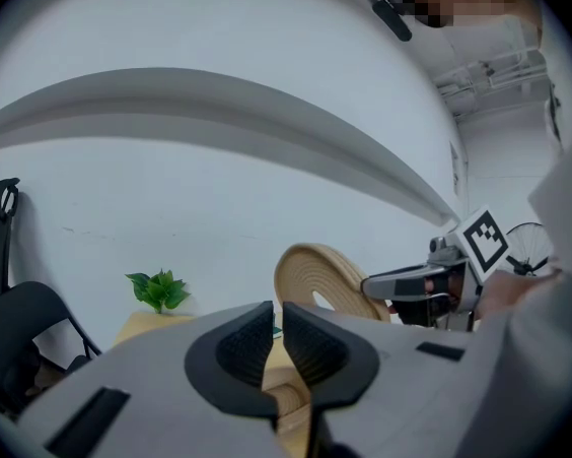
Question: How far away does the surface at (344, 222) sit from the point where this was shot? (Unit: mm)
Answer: 684 millimetres

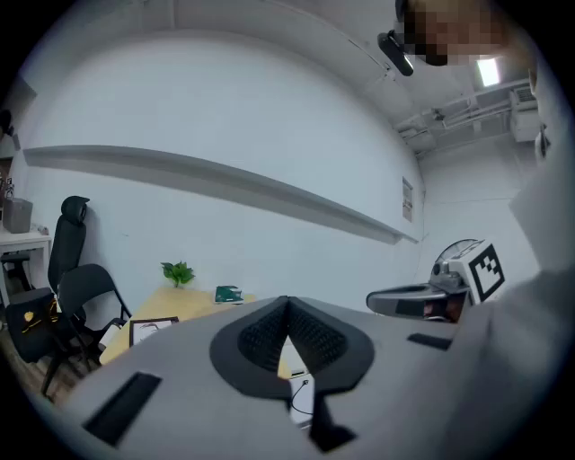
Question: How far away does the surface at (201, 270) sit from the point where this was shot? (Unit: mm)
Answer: 747 millimetres

